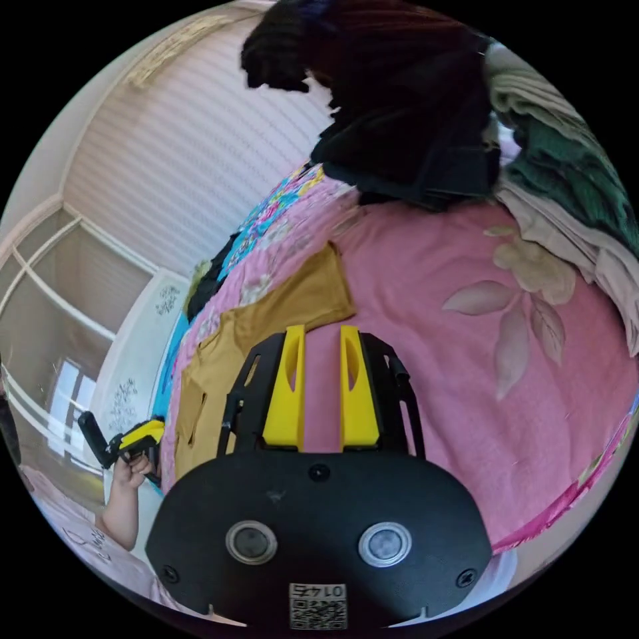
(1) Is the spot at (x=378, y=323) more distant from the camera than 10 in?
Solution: no
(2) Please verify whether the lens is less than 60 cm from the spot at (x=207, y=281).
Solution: no
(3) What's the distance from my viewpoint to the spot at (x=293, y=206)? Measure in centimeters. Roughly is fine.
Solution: Somewhere near 66 cm.
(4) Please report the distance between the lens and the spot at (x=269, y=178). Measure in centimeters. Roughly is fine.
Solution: 147 cm.
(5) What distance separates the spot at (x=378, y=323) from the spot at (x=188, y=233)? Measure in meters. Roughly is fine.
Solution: Straight line: 2.37 m.
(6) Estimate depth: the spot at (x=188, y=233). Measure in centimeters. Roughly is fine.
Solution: I'd estimate 165 cm.
